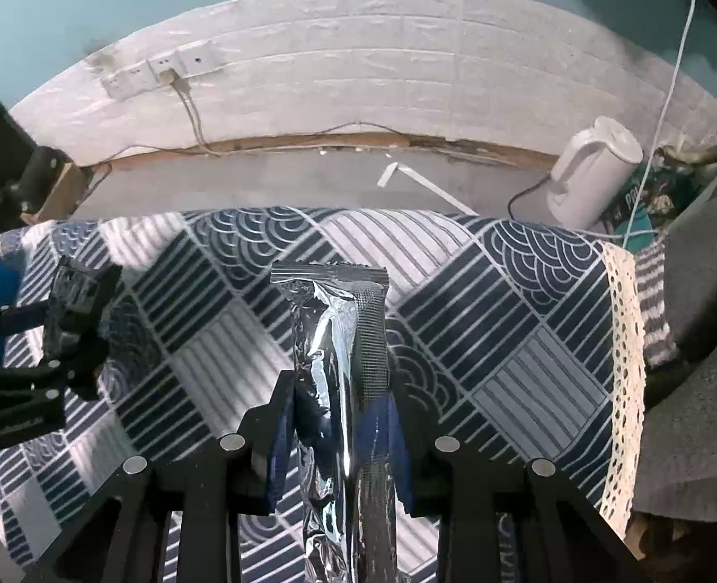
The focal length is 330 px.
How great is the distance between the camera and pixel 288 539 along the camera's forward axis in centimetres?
16.6

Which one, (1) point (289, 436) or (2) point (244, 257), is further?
(2) point (244, 257)

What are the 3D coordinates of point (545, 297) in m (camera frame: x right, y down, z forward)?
(0.129, 0.004, 0.201)

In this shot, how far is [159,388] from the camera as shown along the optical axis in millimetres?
204

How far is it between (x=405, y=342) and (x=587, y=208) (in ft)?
2.086

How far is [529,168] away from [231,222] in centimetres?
75.5

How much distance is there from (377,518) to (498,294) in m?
0.165

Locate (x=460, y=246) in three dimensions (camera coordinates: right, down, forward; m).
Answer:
(0.068, -0.030, 0.210)

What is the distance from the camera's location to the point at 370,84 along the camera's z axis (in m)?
0.580

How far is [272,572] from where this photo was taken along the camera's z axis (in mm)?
155

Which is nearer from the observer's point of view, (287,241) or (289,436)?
(289,436)

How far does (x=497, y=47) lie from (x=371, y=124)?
0.344 metres

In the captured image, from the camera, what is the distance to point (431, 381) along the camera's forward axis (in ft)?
0.646

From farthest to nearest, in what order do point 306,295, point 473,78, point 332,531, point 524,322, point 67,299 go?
1. point 473,78
2. point 524,322
3. point 67,299
4. point 306,295
5. point 332,531

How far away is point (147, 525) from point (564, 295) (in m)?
0.248

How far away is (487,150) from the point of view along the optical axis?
70.3 centimetres

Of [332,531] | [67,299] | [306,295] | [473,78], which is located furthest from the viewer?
[473,78]

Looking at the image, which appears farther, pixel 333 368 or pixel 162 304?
pixel 162 304

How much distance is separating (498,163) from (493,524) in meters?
0.818

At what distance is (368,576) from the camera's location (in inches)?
2.91

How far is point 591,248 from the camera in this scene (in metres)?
0.199

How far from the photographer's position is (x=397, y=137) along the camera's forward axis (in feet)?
2.339

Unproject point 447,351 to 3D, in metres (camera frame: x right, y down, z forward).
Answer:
(0.057, 0.038, 0.201)
